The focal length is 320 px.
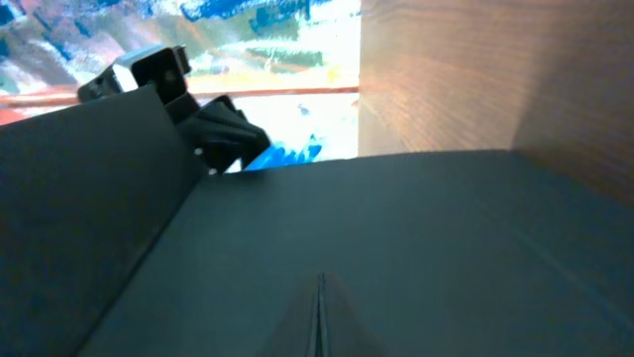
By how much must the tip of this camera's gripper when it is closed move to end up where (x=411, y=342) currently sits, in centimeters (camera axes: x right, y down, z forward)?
(3.2, 1.9, 0.9)

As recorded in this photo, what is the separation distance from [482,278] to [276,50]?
106.2 cm

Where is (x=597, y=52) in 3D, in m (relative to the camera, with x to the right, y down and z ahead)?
(0.165, -0.073, 0.185)

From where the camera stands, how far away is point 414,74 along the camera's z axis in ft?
1.537

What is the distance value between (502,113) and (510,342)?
0.226m

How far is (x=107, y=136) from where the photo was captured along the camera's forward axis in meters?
0.171

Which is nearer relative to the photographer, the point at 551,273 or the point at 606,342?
the point at 606,342

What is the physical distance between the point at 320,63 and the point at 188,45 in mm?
438

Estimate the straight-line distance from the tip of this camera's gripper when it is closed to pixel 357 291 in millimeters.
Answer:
39

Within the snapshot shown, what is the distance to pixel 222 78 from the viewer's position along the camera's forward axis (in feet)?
3.641

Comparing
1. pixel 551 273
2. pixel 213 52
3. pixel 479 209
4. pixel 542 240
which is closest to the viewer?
pixel 551 273

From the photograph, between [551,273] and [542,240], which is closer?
[551,273]

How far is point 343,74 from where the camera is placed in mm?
1114

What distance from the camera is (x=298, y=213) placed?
19.0cm

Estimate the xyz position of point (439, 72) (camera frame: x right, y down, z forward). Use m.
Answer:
(0.152, -0.126, 0.388)

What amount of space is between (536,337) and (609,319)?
2.8cm

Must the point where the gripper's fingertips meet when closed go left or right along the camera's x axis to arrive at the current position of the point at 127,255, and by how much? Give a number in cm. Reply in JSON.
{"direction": "left", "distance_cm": 9.1}

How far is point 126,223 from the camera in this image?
0.536 ft

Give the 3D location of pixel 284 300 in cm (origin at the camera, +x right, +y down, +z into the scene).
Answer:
(-1.2, 4.9, 12.7)

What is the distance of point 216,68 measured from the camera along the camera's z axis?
109.1 centimetres

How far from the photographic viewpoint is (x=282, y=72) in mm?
1106

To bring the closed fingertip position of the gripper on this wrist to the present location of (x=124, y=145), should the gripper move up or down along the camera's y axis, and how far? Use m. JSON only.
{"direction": "up", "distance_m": 0.053}

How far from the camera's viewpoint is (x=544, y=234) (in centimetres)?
15.4

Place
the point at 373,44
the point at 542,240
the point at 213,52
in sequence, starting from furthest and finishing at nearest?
the point at 213,52 → the point at 373,44 → the point at 542,240

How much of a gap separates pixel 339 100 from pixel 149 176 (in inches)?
40.11

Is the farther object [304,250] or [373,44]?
[373,44]

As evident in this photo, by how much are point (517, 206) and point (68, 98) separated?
55.13 inches
